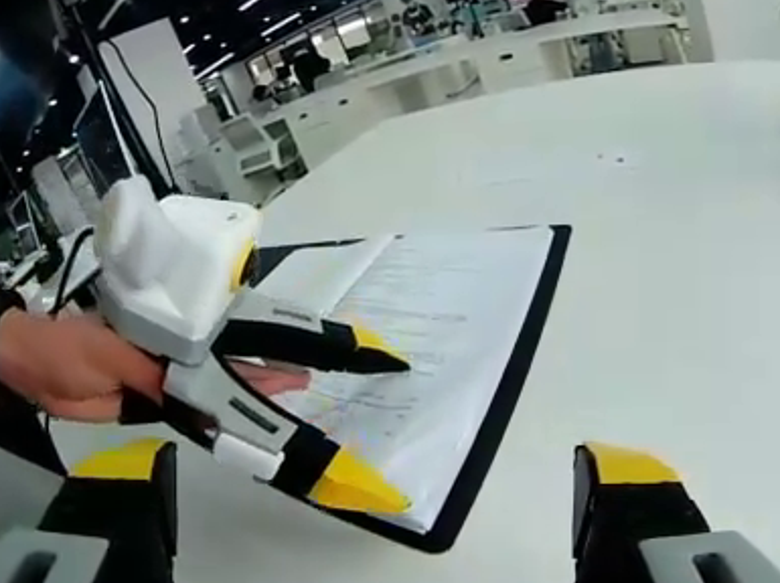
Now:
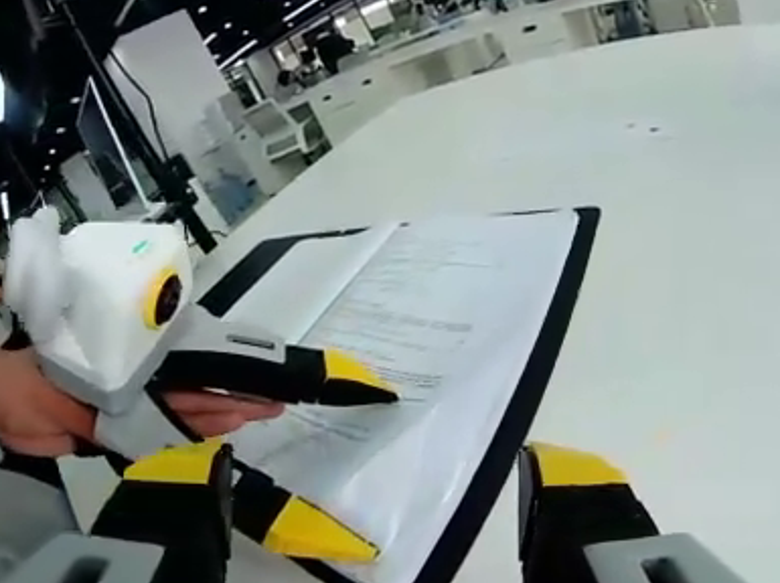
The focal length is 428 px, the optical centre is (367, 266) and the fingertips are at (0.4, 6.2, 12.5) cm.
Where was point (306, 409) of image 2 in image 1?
[332, 380]
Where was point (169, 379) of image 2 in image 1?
[225, 344]
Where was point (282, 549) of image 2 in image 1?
[324, 499]
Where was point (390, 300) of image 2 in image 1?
[392, 298]
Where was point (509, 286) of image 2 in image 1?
[496, 288]
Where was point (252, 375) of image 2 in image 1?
[293, 343]
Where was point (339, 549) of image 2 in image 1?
[380, 495]
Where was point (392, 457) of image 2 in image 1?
[409, 419]
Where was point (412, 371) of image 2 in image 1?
[418, 352]
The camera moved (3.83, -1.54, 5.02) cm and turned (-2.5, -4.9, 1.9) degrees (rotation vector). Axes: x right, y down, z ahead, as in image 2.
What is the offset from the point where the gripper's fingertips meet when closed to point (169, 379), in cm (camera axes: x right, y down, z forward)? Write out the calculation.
Same point in image 1: (225, 344)
Lens distortion: too large to triangulate
Estimated depth ≈ 19.6 cm
Right of the camera ≈ -10.1 cm
Down from the camera ≈ 5.8 cm
From the fingertips = (right, down, depth) - fingertips = (-10.1, 5.8, 19.6) - (0.4, 6.2, 12.5) = (-10.5, -0.4, 7.1) cm
Between the fingers? no
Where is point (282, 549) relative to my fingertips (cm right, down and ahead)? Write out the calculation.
Same point in image 1: (324, 499)
Lens distortion: too large to triangulate
Estimated depth ≈ 14.3 cm
Right of the camera ≈ -3.4 cm
Down from the camera ≈ 11.5 cm
From the fingertips = (right, down, depth) - fingertips = (-3.4, 11.5, 14.3) - (0.4, 6.2, 12.5) = (-3.8, 5.3, 1.8) cm
Between the fingers? no
